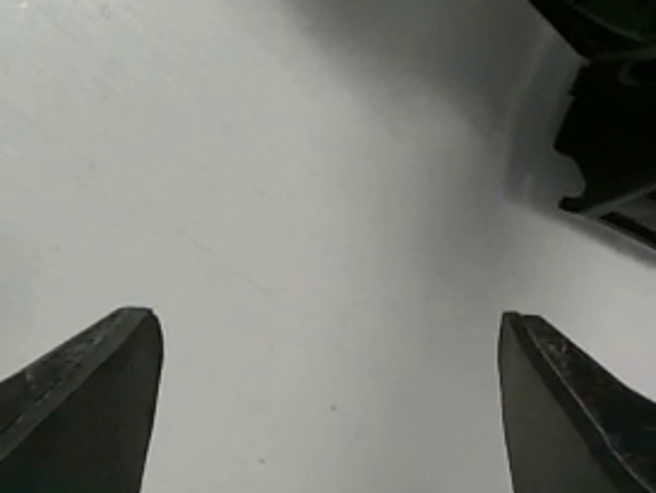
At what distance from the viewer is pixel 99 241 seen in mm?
305

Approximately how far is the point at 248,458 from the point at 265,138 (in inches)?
5.27

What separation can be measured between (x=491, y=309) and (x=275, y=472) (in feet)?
0.43

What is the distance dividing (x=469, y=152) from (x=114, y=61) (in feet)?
0.56

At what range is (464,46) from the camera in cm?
37.9

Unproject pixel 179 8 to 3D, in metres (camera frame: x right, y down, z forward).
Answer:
(-0.046, -0.074, 0.294)

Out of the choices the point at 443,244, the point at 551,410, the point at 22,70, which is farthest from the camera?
the point at 443,244

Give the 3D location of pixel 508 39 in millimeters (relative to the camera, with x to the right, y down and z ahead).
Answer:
(76, -87, 392)

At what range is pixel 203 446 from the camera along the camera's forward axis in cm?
36.5

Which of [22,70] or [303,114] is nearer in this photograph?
[22,70]

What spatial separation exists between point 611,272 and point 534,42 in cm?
16.1

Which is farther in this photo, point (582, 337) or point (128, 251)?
point (582, 337)

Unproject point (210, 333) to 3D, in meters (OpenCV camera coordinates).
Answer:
(-0.043, 0.031, 0.348)

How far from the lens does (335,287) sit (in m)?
0.38

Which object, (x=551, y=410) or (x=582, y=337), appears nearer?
(x=551, y=410)

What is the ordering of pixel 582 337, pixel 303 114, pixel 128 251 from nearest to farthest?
1. pixel 128 251
2. pixel 303 114
3. pixel 582 337

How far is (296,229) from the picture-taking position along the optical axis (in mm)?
357

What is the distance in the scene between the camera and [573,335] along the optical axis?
0.51 m

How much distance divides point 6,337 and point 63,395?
204 millimetres

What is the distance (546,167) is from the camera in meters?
0.44

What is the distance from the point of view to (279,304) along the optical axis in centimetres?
36.5

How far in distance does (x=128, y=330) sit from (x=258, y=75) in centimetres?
20.0

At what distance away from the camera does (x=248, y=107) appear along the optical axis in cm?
32.3
